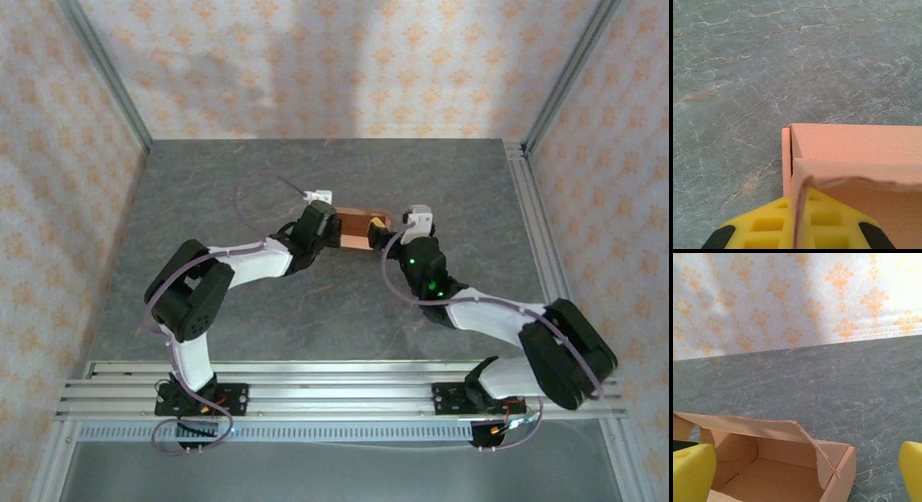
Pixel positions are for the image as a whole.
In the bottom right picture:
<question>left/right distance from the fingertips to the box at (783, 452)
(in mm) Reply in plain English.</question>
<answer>The lateral move that lines the hand up with the box at (783, 452) is 31 mm to the left.</answer>
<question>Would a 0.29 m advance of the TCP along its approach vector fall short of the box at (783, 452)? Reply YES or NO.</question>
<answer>NO</answer>
